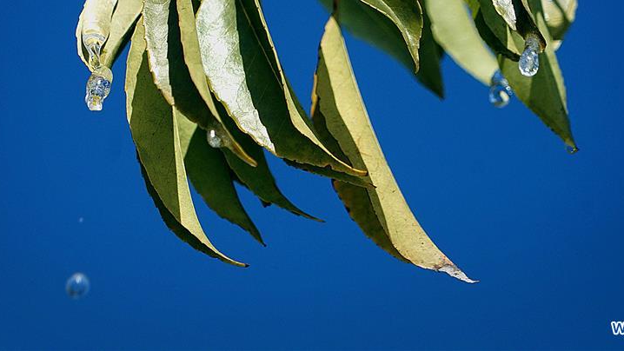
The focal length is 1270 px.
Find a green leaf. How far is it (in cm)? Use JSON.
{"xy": [369, 156], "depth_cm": 31.2}
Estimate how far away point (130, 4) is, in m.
0.319
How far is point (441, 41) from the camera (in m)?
0.398
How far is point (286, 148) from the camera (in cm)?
29.1
